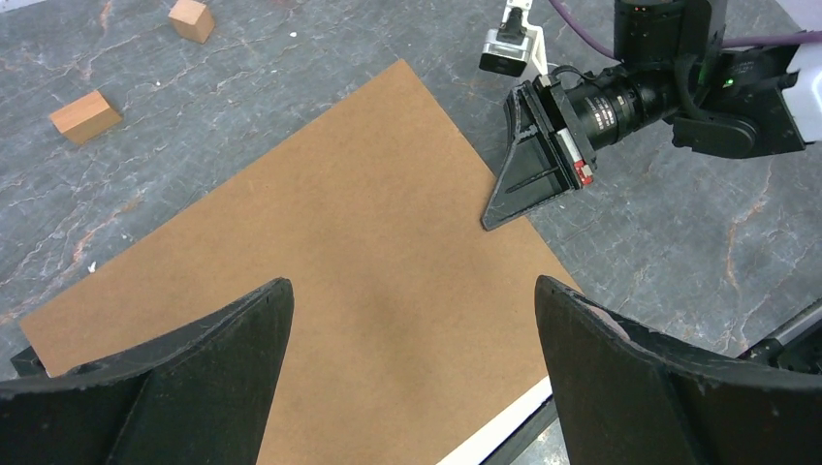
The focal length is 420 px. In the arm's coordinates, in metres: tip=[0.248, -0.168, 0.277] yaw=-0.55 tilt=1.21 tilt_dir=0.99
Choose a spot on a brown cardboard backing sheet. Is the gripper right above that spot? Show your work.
Brown cardboard backing sheet: at (346, 215)
Spot straight below the gripper: (390, 338)
Gap right in the image ~ -0.041 m
Gap up in the image ~ 0.105 m
Image right, in the arm's axes = (cos(yaw), sin(yaw)) = (cos(-0.55), sin(-0.55)) = (0.853, -0.523)
Image up, in the arm's axes = (-sin(yaw), cos(yaw)) = (0.523, 0.853)
Move = gap right * image right + gap up * image up = -0.041 * (0.853, -0.523) + 0.105 * (0.523, 0.853) = (0.020, 0.111) m
Goal = tip + move = (0.248, -0.168) + (0.020, 0.111) = (0.268, -0.057) m
Distance to move = sqrt(0.020**2 + 0.111**2) = 0.113 m
Lined up (within 0.02 m)? 0.113 >= 0.02, so no
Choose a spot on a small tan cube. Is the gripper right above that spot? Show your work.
Small tan cube: at (86, 116)
Spot straight below the gripper: (390, 338)
Gap right in the image ~ -0.300 m
Gap up in the image ~ 0.210 m
Image right, in the arm's axes = (cos(yaw), sin(yaw)) = (cos(-0.55), sin(-0.55)) = (0.853, -0.523)
Image up, in the arm's axes = (-sin(yaw), cos(yaw)) = (0.523, 0.853)
Move = gap right * image right + gap up * image up = -0.300 * (0.853, -0.523) + 0.210 * (0.523, 0.853) = (-0.146, 0.336) m
Goal = tip + move = (0.248, -0.168) + (-0.146, 0.336) = (0.102, 0.168) m
Distance to move = sqrt((-0.146)**2 + 0.336**2) = 0.366 m
Lined up (within 0.02 m)? 0.366 >= 0.02, so no
